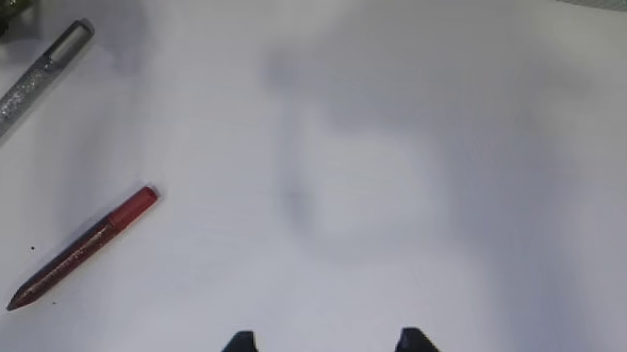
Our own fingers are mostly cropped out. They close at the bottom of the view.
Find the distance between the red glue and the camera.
35.0 cm.
